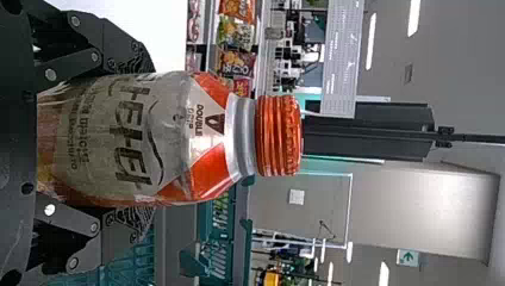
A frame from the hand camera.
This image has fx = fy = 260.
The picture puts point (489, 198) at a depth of 202 cm.
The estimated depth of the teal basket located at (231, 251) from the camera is 58 cm.
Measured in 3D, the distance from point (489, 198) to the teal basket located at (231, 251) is 241 cm.
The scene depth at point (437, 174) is 208 cm.
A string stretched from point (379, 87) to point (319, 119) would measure 414 cm.
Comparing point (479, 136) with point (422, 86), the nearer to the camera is point (479, 136).
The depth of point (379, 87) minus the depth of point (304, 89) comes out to -408 cm.
